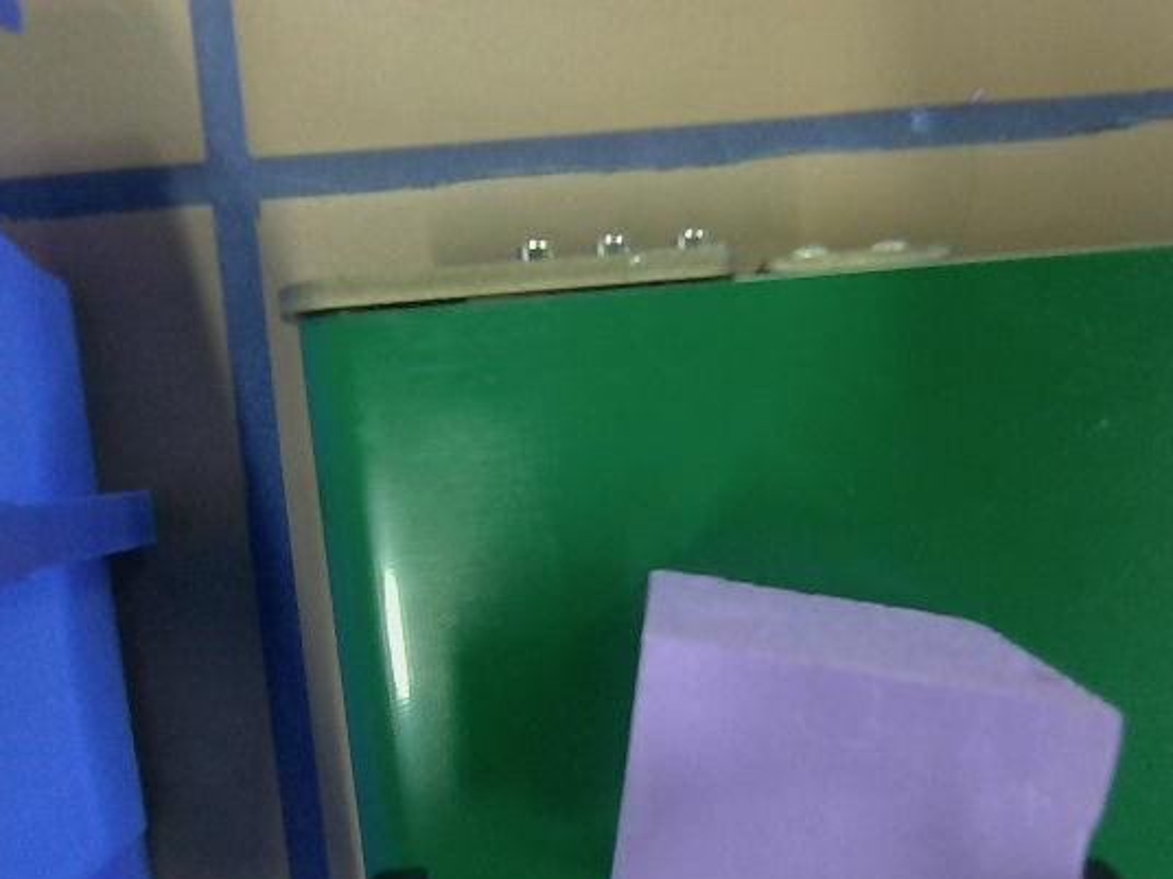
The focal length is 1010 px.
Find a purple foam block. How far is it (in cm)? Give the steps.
Location: (863, 788)
Opposite edges: (621, 809), (1079, 867)
Size in pixels = √((1079 − 621)² + (867 − 809)²) = 462 px
Real size ≈ 6.0 cm
Distance from the camera = focal length × real size ÷ size in pixels = 1010 × 6.0 ÷ 462 = 13.1 cm
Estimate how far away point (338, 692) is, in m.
0.255
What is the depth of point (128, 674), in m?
0.254
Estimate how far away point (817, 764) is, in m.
0.134
